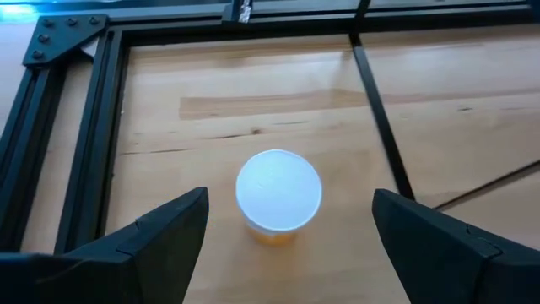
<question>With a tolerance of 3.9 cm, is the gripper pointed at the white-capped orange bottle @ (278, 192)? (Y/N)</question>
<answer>Y</answer>
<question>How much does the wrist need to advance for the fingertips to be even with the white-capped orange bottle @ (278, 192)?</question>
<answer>3.7 cm</answer>
